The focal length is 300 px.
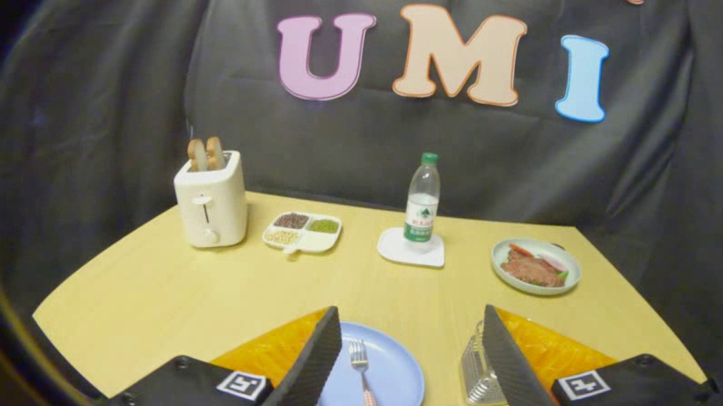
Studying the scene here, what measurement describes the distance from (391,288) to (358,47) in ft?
2.249

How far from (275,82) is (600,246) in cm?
118.9

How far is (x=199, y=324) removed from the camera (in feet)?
1.219

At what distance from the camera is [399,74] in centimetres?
72.3

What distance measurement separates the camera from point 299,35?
2.385ft

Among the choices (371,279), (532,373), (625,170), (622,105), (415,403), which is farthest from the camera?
(625,170)

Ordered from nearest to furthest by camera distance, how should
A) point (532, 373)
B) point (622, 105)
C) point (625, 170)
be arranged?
point (532, 373) → point (622, 105) → point (625, 170)

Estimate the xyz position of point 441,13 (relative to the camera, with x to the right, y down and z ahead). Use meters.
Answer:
(0.183, -0.585, 0.627)

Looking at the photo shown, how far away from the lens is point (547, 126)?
2.229 ft

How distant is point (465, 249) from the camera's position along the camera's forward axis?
61.7 centimetres

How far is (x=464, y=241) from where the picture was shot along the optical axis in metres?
0.653

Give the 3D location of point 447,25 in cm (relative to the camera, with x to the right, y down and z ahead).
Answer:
(20.2, -54.4, 63.7)

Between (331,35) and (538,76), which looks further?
(331,35)

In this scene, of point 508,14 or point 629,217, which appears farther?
point 629,217

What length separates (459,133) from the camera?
75.0cm

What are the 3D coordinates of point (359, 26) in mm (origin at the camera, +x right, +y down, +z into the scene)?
(-33, -550, 685)

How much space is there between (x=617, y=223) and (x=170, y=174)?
1558 mm

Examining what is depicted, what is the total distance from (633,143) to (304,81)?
1001 millimetres

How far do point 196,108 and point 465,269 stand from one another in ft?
3.310

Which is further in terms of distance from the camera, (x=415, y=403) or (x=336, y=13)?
(x=336, y=13)

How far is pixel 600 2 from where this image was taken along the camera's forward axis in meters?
0.466

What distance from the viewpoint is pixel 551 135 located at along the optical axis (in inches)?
26.97

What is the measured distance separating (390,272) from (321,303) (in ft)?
0.499
